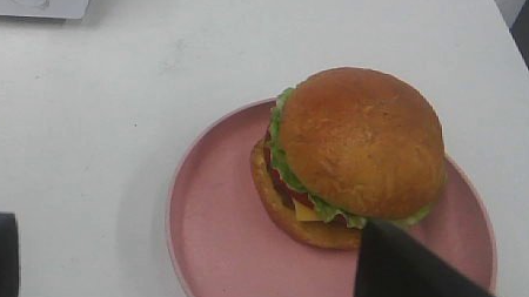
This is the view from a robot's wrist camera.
Checking alignment with the burger at (353, 153): does the arm go left or right?
[A] right
[B] left
[A] right
Checking alignment with the round pink plate at (241, 296): does the arm go left or right?
[A] right
[B] left
[A] right
Determine if the end effector, advanced 40 cm along its pointing direction, would still be short of the burger at (353, 153).
[A] Yes
[B] No
[B] No
Can you tell how far the round pink plate at (241, 296) is from the camera?
[A] 35.9 cm
[B] 74.7 cm
[C] 17.3 cm
[A] 35.9 cm
Robot, how far up or down in your own frame do you need to shift to line up with the round pink plate at (241, 296)?
[A] up: 16.4 cm
[B] down: 16.4 cm
[B] down: 16.4 cm
